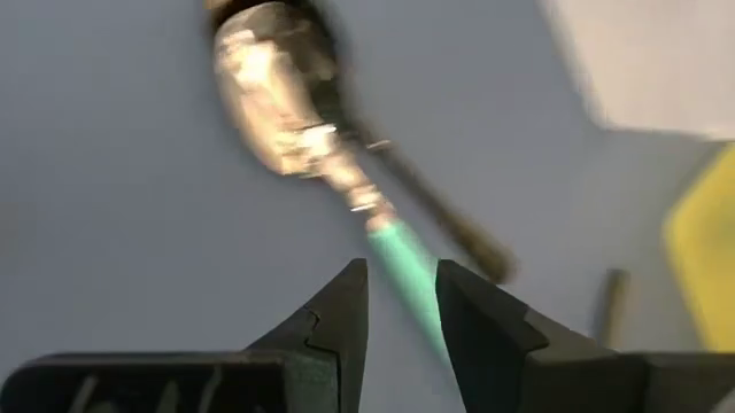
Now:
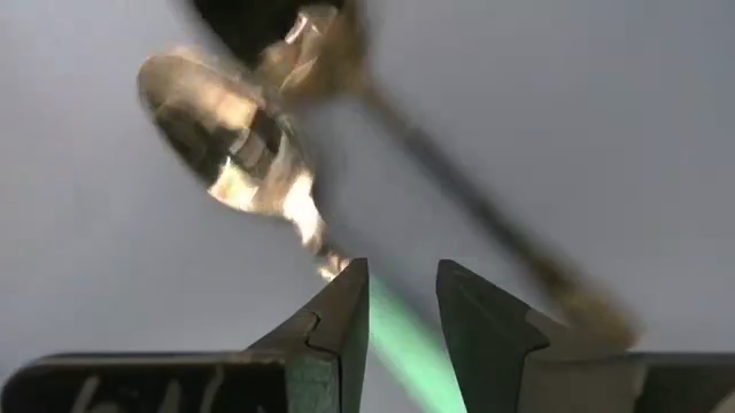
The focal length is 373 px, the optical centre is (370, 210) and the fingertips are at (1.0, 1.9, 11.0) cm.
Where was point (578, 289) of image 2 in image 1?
[480, 246]
